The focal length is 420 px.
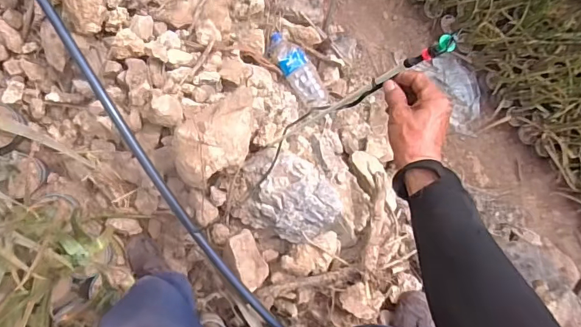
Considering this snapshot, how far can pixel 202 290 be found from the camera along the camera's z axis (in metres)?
1.278

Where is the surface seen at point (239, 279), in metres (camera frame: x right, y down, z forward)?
(-0.140, 0.310, 1.146)

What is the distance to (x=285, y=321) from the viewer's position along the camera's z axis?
1277mm

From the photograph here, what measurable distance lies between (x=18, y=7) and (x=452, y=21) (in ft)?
6.955

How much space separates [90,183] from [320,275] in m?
0.711

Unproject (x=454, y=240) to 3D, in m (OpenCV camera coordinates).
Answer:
(0.155, 0.073, 0.414)

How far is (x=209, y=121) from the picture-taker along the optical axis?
3.164ft

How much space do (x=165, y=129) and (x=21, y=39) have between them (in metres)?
0.494

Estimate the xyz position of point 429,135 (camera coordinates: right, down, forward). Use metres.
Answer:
(0.157, -0.032, 0.481)

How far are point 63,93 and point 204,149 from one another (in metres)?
0.480

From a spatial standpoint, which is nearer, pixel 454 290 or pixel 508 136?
pixel 454 290

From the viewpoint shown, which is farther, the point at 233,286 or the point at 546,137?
the point at 546,137

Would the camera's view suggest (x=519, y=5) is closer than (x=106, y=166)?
No

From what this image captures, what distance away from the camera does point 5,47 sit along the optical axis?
1092 millimetres

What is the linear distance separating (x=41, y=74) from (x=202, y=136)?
580mm

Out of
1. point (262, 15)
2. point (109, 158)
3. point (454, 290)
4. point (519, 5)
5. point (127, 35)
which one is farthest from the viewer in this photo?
point (519, 5)

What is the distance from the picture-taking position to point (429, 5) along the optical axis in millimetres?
2340

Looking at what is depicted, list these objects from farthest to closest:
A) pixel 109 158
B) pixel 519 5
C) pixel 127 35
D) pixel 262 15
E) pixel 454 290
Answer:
pixel 519 5, pixel 262 15, pixel 109 158, pixel 127 35, pixel 454 290

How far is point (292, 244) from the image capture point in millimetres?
1122

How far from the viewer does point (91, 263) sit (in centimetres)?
109.9

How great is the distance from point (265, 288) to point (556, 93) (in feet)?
7.021

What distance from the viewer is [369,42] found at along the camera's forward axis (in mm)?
2267

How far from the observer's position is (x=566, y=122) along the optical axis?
2487 millimetres
